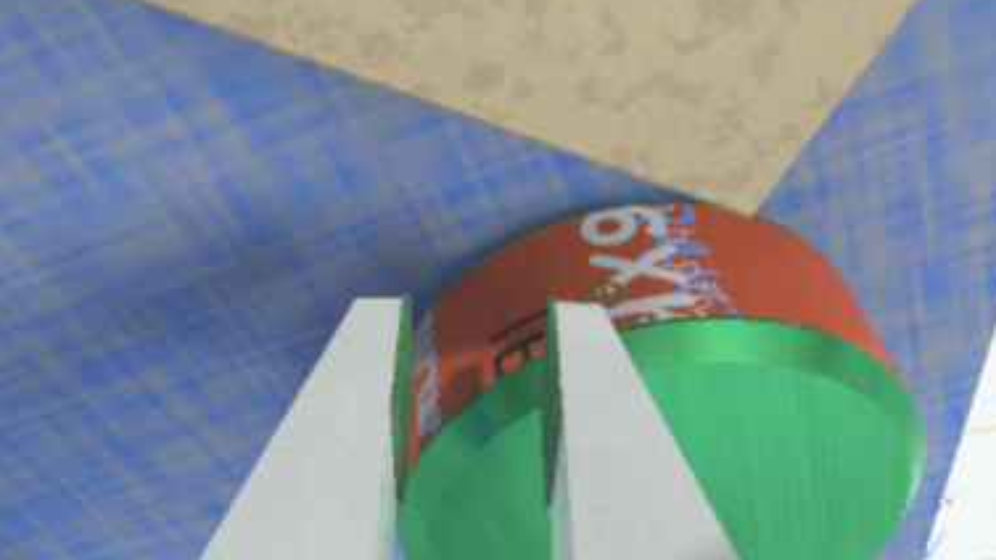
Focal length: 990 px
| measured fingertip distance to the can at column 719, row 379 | 35 mm. |
